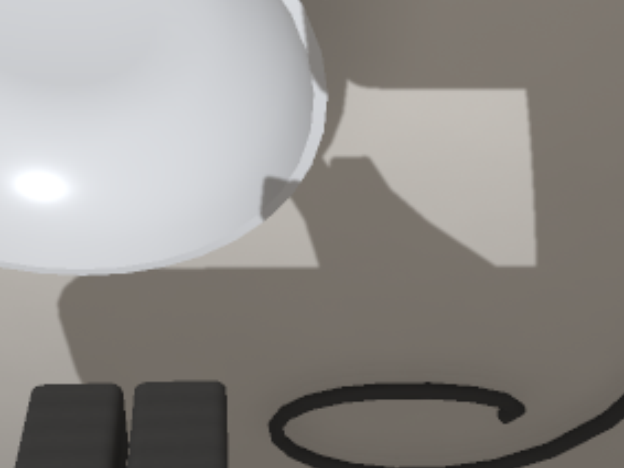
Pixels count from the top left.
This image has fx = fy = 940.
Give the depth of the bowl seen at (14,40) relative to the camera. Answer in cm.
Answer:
23.8
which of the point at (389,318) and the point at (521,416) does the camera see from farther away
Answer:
point at (521,416)
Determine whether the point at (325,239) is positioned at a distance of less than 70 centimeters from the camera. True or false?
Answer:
true
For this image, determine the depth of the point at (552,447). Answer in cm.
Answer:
42.1
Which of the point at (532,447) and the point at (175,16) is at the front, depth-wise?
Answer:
point at (175,16)
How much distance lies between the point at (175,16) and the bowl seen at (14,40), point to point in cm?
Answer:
4.5
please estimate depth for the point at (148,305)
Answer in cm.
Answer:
34.7
